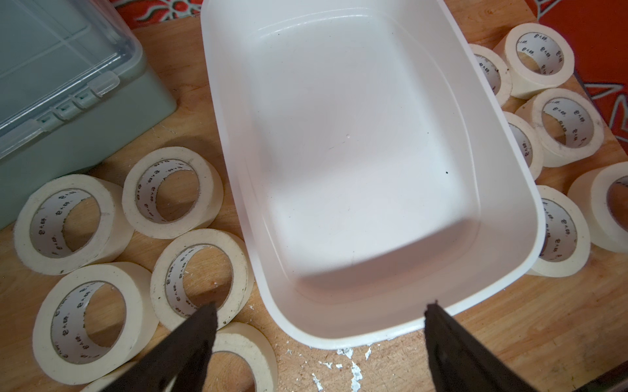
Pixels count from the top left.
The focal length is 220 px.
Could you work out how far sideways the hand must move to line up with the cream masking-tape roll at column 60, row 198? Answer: left 0.336 meters
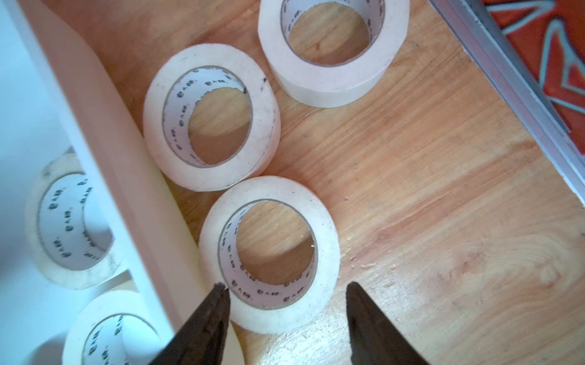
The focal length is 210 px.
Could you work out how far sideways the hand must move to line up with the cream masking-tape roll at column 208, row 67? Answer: left 0.069 meters
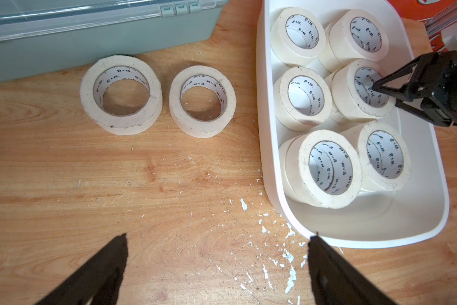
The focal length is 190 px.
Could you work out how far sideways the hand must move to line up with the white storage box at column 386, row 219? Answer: right 0.315 meters
